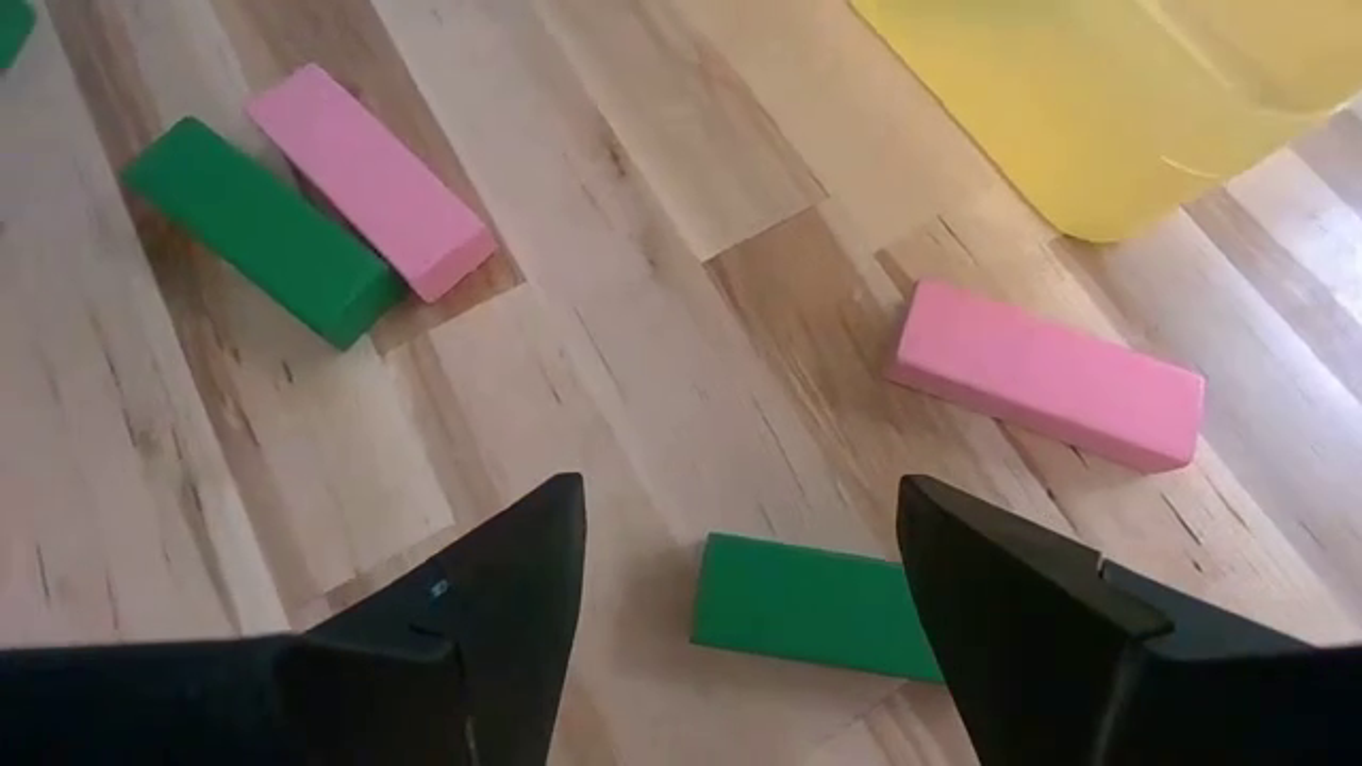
To approach the small pink plastic bar block near [1048, 379], should a gripper at the image's centre head left or right in the picture?
(A) right
(B) left
A
Which of the green block near [209, 188] or the small pink plastic bar block near [1048, 379] has the larger y coordinate if y increases upward in the image?
(A) the green block
(B) the small pink plastic bar block
A
In the horizontal range covered by the green block near [209, 188] and the small pink plastic bar block near [1048, 379], is the green block near [209, 188] at the right or left end?
(A) left
(B) right
A
